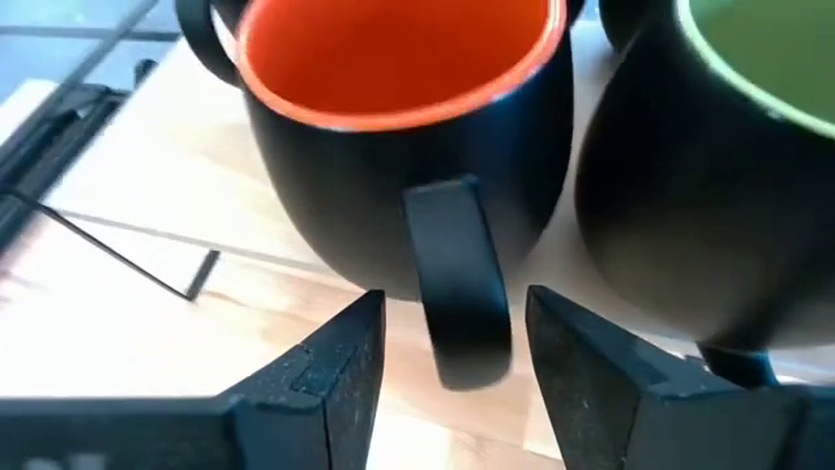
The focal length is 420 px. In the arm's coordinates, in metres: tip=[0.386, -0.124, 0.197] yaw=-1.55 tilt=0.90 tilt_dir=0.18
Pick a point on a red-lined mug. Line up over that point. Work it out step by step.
Red-lined mug: at (390, 118)
Spot straight below the gripper: (458, 307)
Error right in the picture: about -0.009 m
Error up in the picture: about 0.031 m
Picture right, in the arm's axes = (cos(yaw), sin(yaw)) = (cos(-1.55), sin(-1.55)) = (0.021, -1.000)
Picture up, in the arm's axes = (-sin(yaw), cos(yaw)) = (1.000, 0.021)
Move = error right * picture right + error up * picture up = -0.009 * (0.021, -1.000) + 0.031 * (1.000, 0.021) = (0.031, 0.010) m
Goal = tip + move = (0.386, -0.124) + (0.031, 0.010) = (0.417, -0.114) m
Distance to move = sqrt(0.031^2 + 0.010^2) = 0.033 m
Lined up before moving (within 0.02 m)? 0.033 >= 0.02, so no
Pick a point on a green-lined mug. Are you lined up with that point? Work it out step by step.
Green-lined mug: at (731, 170)
Spot straight below the gripper: (458, 307)
Error right in the picture: about 0.062 m
Error up in the picture: about 0.019 m
Picture right, in the arm's axes = (cos(yaw), sin(yaw)) = (cos(-1.55), sin(-1.55)) = (0.021, -1.000)
Picture up, in the arm's axes = (-sin(yaw), cos(yaw)) = (1.000, 0.021)
Move = error right * picture right + error up * picture up = 0.062 * (0.021, -1.000) + 0.019 * (1.000, 0.021) = (0.020, -0.062) m
Goal = tip + move = (0.386, -0.124) + (0.020, -0.062) = (0.406, -0.186) m
Distance to move = sqrt(0.020^2 + (-0.062)^2) = 0.065 m
Lined up (within 0.02 m)? 0.065 >= 0.02, so no
